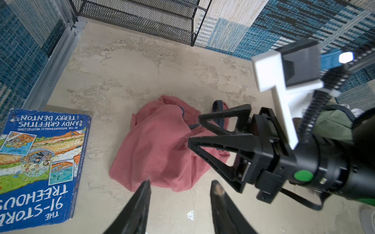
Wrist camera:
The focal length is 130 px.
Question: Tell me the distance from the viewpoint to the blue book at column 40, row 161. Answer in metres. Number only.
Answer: 0.256

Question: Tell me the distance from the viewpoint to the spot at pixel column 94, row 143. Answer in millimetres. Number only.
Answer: 316

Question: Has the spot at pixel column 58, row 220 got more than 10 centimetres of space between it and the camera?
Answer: yes

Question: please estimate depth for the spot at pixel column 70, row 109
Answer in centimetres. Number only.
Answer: 33.0

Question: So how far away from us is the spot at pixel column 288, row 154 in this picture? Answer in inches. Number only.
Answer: 4.7

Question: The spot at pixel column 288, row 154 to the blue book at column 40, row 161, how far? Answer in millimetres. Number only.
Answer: 399

